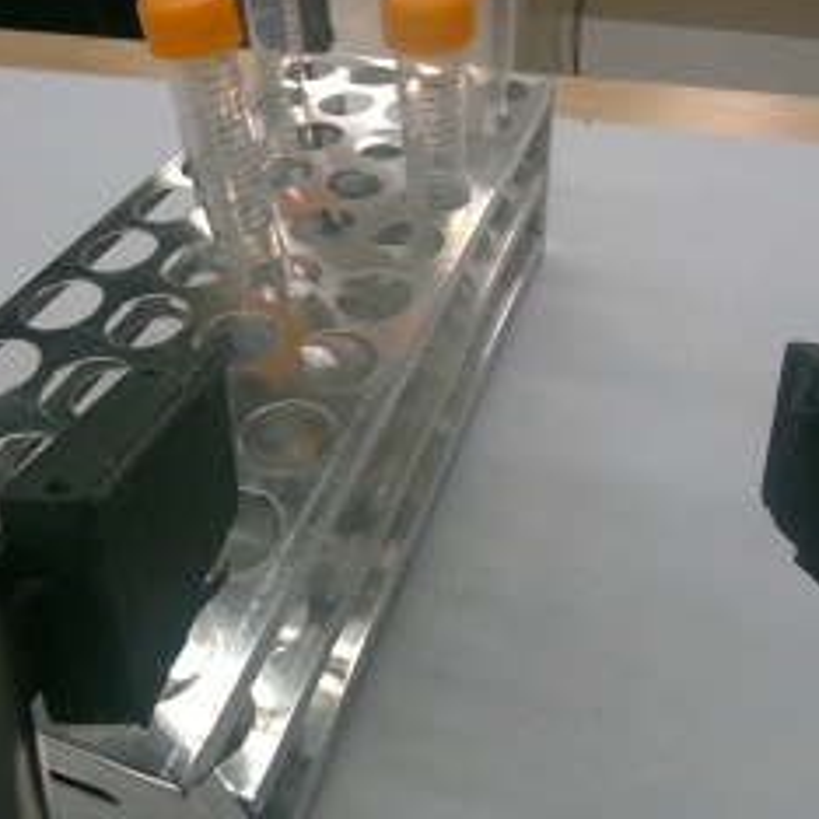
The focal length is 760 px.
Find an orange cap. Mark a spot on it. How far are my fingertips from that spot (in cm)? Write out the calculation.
Where the fingertips would meet: pixel (507, 443), depth ≈ 11.2 cm
Orange cap: pixel (446, 36), depth ≈ 16.8 cm
Forward = object depth - fingertip depth = 16.8 - 11.2 = 5.6 cm
Right of the fingertips ≈ -0.9 cm
Down from the fingertips ≈ -8.7 cm
Distance = √(forward² + right² + down²) = √(5.6² + (-0.9)² + (-8.7)²) = 10.4 cm
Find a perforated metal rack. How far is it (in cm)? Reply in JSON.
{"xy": [358, 327], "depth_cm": 17.3}
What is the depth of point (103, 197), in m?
0.358
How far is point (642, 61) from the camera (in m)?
2.121
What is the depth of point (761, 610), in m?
0.204
